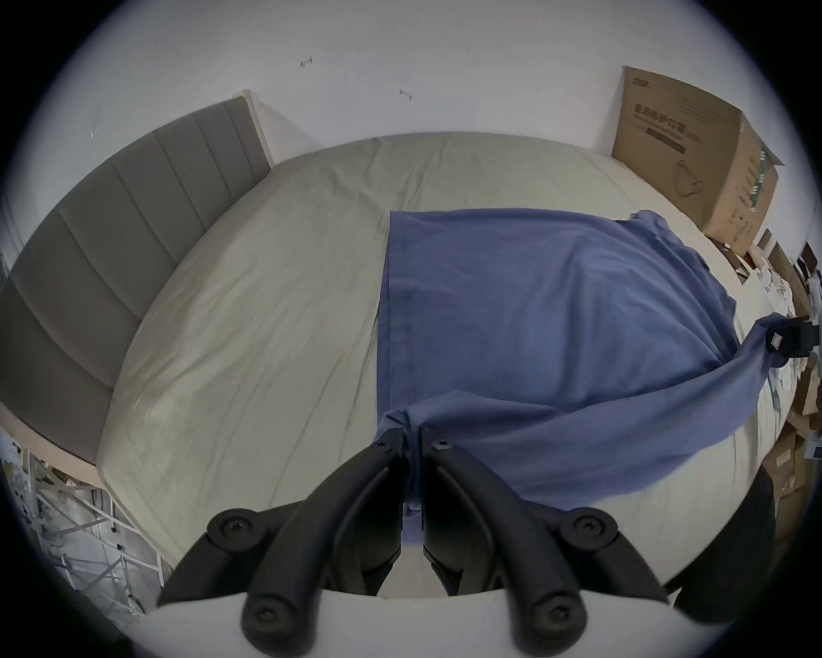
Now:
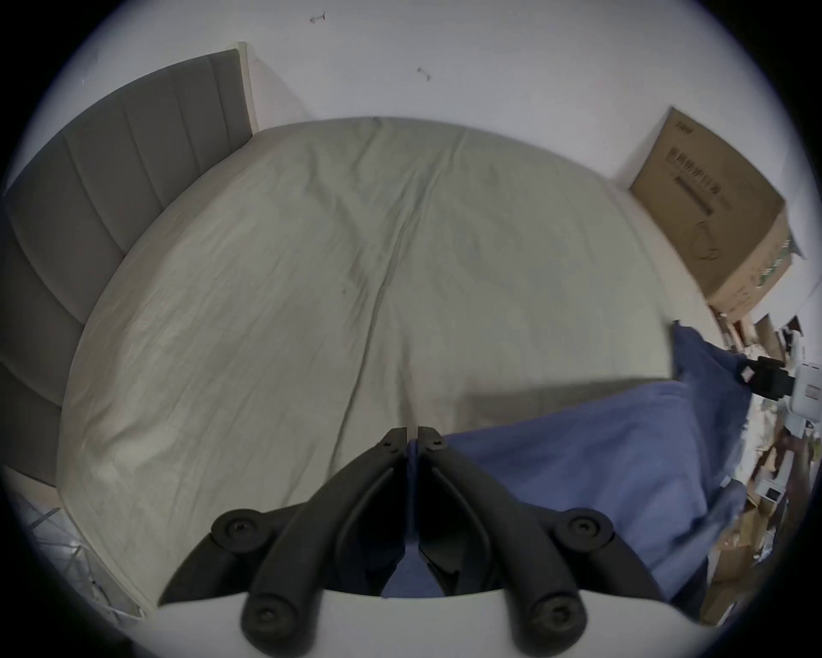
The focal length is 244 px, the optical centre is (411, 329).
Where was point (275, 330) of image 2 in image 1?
[327, 267]
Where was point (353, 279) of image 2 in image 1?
[379, 233]
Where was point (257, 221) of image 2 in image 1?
[299, 216]
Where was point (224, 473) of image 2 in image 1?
[285, 360]
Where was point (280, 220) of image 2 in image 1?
[318, 213]
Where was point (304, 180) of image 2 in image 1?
[329, 187]
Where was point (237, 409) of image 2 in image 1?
[300, 315]
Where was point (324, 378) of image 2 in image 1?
[366, 284]
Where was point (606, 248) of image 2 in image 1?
[580, 194]
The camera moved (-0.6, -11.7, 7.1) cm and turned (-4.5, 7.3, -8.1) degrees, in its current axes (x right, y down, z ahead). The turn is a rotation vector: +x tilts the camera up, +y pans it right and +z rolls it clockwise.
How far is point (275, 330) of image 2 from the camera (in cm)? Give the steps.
In image 1: (327, 267)
Lens distortion: too large to triangulate
Depth by eye ≈ 19.4 cm
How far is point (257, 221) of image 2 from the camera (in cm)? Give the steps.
In image 1: (299, 216)
Lens distortion: too large to triangulate
Depth by eye ≈ 26.9 cm
